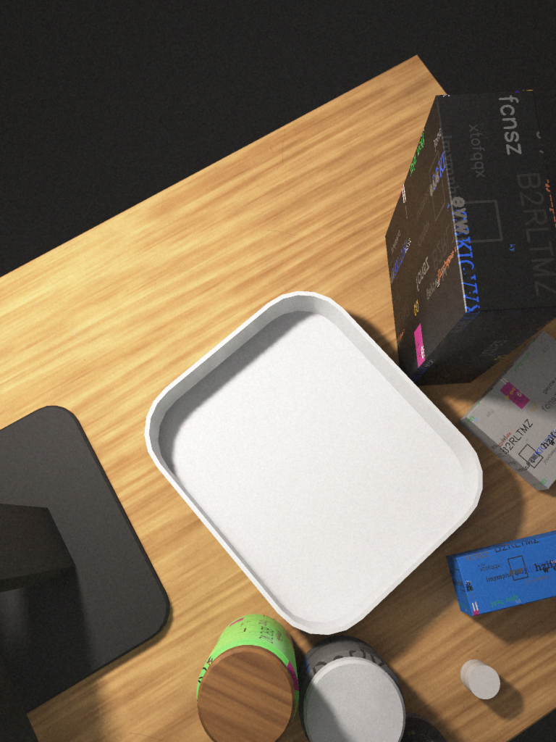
lens-to-cylinder at pixel 480,679 distance: 51.4 centimetres
the spot at pixel 30,518 depth from viewpoint: 50.6 centimetres
range to the box at pixel 522,414: 56.0 centimetres
the jar at pixel 349,693 distance from lens: 44.7 centimetres
greater camera distance (the spot at pixel 164,132, the spot at pixel 472,430): the spot at pixel 164,132
range to the spot at pixel 103,623: 53.9 centimetres
the spot at pixel 478,357 depth: 50.1 centimetres
